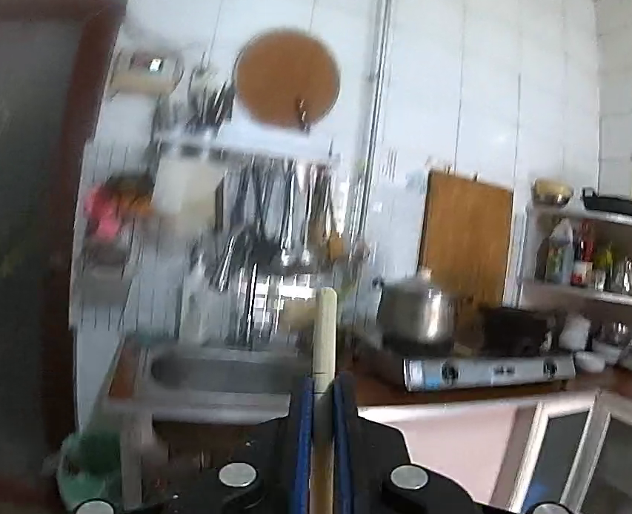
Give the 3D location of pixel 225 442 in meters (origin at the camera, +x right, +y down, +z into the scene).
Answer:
(-0.218, 0.442, 1.019)

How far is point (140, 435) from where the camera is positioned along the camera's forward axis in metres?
1.032

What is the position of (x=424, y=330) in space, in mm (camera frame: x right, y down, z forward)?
(307, 207, 1265)

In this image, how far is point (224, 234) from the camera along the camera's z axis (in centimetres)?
137.1

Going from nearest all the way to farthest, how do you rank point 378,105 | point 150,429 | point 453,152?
point 150,429
point 378,105
point 453,152

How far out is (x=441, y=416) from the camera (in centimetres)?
109.0

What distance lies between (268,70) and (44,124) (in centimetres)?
77.8

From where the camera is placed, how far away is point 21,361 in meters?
1.303

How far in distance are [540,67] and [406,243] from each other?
1160 millimetres

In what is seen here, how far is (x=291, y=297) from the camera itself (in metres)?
1.511

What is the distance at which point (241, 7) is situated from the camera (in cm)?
143.2

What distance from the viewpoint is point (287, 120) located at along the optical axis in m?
1.501

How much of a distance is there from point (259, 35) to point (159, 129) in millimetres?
480

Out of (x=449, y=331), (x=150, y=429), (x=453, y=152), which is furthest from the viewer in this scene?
(x=453, y=152)

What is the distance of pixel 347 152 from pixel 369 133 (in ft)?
0.370

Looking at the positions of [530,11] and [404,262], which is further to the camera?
[530,11]

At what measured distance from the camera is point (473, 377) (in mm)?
1209

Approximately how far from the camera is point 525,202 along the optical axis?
1.881 meters

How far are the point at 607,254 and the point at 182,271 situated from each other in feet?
5.809

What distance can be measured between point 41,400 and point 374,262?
129.5 cm

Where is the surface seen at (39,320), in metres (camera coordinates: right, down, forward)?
(-0.924, 0.204, 1.320)

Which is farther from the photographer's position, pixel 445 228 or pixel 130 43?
pixel 445 228

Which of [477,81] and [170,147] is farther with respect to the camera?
[477,81]
